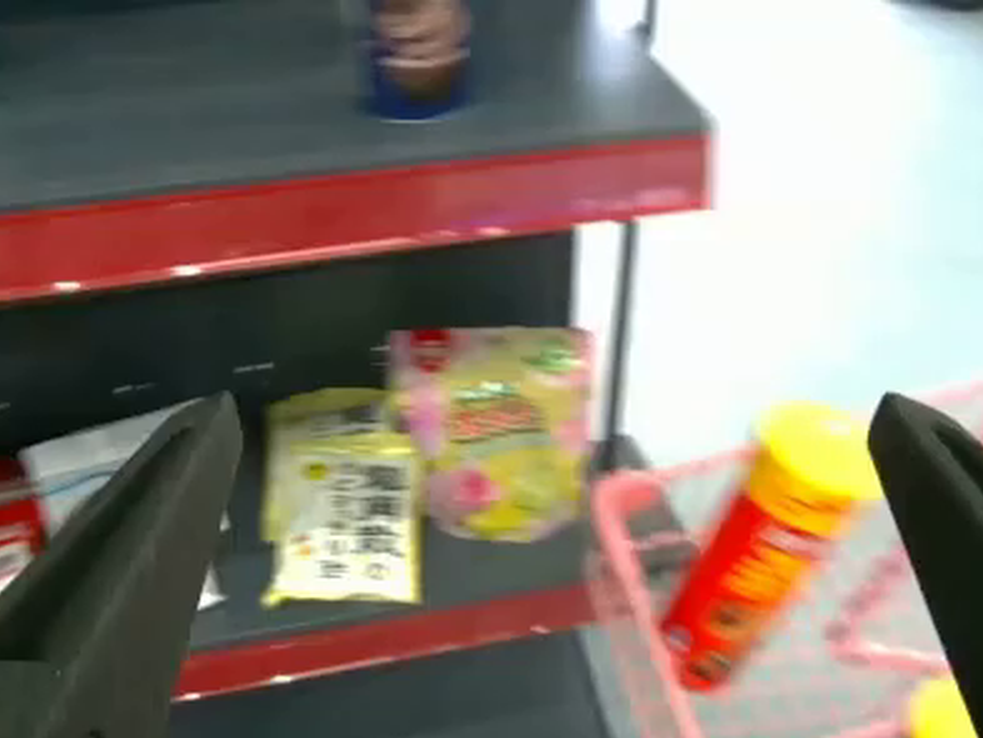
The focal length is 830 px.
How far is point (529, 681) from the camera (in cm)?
105.9
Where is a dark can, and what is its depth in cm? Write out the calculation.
Position in the image: (416, 58)
Edge pixels: (366, 60), (468, 60)
Size in pixels = 468 - 366 = 102 px
True size: about 5.1 cm
Depth = focal length * true size / size in pixels = 830 * 5.1 / 102 = 41.5 cm
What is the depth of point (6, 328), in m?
0.79
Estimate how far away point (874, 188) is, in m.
2.00
